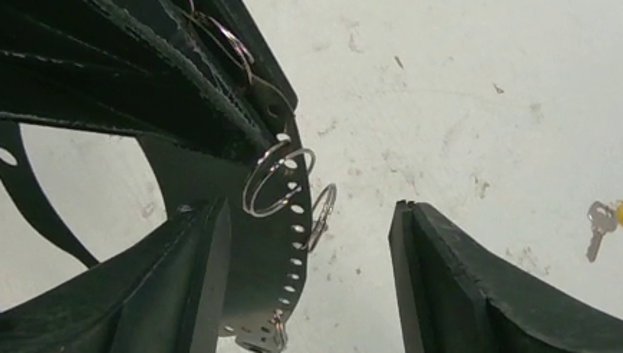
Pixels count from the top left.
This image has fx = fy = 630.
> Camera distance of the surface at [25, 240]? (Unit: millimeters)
412 mm
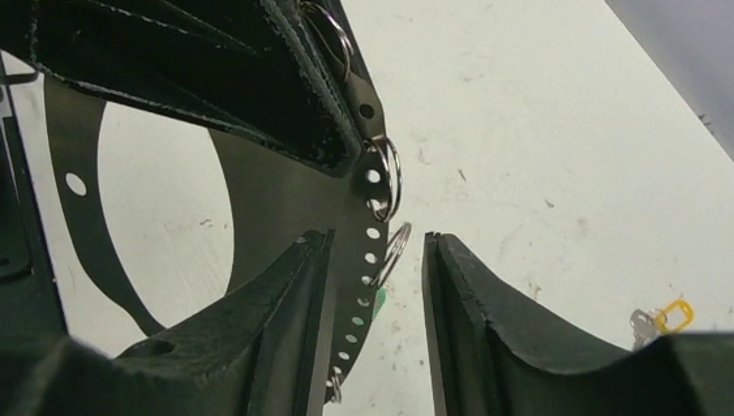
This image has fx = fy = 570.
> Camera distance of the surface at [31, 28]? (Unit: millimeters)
124 mm
